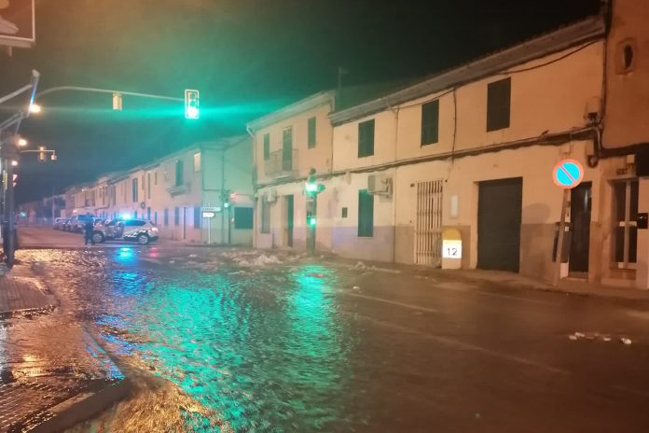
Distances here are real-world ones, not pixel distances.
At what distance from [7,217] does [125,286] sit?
6.86 meters

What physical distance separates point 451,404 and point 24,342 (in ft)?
18.6

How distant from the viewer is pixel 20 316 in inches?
345

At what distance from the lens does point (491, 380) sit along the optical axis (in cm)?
551

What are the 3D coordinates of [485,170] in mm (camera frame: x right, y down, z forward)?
(5151, -1478, 16688)

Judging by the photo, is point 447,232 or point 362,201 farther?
point 362,201

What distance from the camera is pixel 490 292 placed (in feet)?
41.5

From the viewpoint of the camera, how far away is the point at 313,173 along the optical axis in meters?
25.9

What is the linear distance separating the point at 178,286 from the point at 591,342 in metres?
9.13

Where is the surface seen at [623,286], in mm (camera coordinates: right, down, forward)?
(7236, 1682, 12617)

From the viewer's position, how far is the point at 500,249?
53.7 feet

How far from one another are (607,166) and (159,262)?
50.6 feet

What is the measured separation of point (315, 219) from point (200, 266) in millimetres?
8967

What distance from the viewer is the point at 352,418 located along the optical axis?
4426 mm

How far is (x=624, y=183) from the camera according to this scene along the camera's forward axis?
1320 cm

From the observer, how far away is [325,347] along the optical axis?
686 centimetres

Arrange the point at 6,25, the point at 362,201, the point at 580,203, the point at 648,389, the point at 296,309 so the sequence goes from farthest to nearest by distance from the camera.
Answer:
1. the point at 362,201
2. the point at 580,203
3. the point at 296,309
4. the point at 6,25
5. the point at 648,389

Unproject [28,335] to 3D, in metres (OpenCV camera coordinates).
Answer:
(-4.23, 1.70, 7.45)

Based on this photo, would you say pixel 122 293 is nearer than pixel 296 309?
No

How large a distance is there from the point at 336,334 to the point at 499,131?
1095cm

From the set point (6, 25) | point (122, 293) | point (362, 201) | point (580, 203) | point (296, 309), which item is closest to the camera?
point (6, 25)

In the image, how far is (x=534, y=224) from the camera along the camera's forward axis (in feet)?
48.8

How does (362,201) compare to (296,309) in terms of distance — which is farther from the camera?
(362,201)
